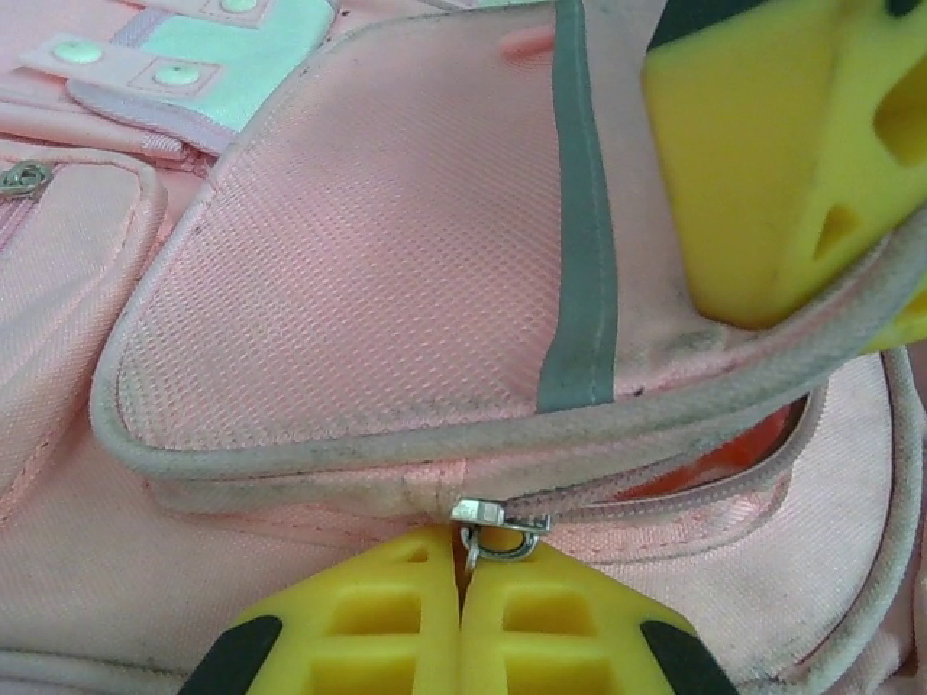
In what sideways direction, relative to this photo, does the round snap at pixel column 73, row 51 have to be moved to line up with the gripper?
right
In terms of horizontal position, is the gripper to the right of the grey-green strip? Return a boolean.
false
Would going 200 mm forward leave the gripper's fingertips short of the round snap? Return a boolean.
false
